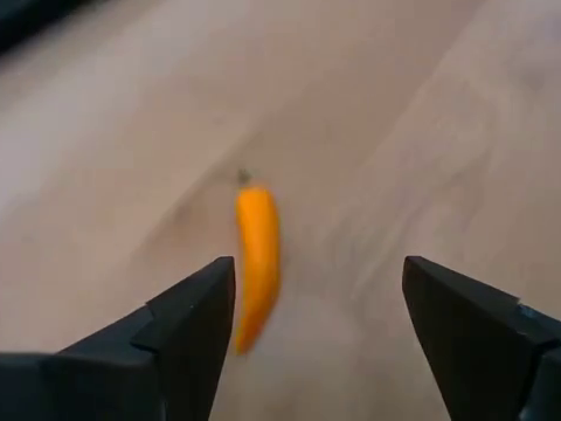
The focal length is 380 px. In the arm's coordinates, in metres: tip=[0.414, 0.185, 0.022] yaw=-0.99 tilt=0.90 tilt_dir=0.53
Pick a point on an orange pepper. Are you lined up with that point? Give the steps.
Orange pepper: at (256, 267)
Where the gripper would land if it went straight down: (312, 301)
Error right in the picture ≈ -0.019 m
Error up in the picture ≈ 0.008 m
Picture right, in the arm's axes = (cos(yaw), sin(yaw)) = (cos(-0.99), sin(-0.99)) = (0.549, -0.836)
Picture up, in the arm's axes = (-sin(yaw), cos(yaw)) = (0.836, 0.549)
Move = error right * picture right + error up * picture up = -0.019 * (0.549, -0.836) + 0.008 * (0.836, 0.549) = (-0.004, 0.020) m
Goal = tip + move = (0.414, 0.185) + (-0.004, 0.020) = (0.410, 0.205) m
Distance to move = sqrt((-0.004)^2 + 0.020^2) = 0.02040 m
Lined up (within 0.02 m)? 0.02040 >= 0.02, so no
